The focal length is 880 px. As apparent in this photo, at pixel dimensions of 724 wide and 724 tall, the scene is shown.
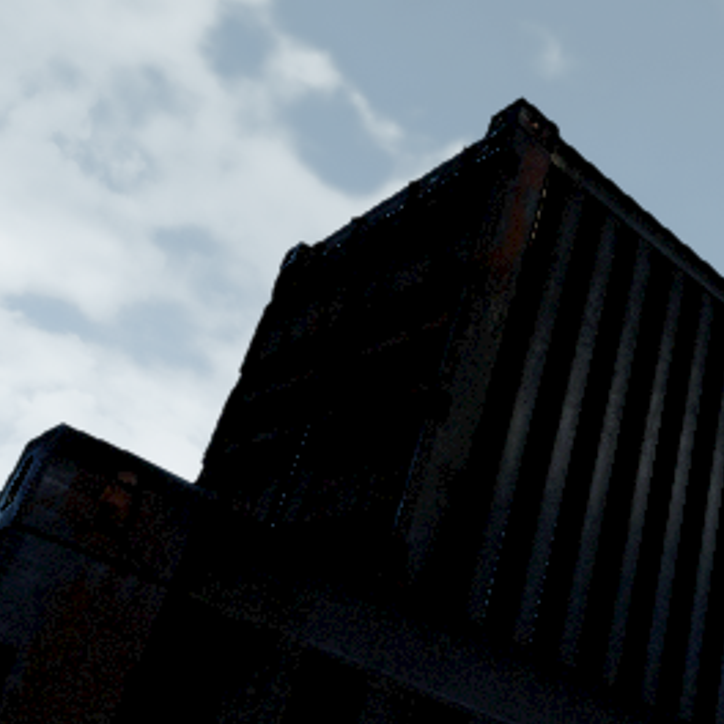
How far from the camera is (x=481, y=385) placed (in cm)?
401

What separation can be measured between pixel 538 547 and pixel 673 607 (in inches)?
40.1

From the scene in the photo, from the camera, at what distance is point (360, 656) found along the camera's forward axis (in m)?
1.79

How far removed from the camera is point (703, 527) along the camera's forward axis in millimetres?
4763

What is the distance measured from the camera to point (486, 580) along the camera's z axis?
3.85m

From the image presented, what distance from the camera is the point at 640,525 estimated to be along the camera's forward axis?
4.49 m

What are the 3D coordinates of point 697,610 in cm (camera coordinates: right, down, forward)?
(181, 134, 459)

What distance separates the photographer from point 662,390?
4.83 meters

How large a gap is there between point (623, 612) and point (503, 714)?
2576 millimetres

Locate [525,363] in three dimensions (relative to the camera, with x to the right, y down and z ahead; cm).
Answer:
(82, 2, 428)

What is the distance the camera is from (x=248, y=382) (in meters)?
6.13

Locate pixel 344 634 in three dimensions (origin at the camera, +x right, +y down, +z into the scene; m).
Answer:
(-0.03, 0.56, 1.78)

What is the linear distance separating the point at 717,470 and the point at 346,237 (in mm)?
2824

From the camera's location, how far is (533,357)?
432 cm

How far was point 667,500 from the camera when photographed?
15.2 feet
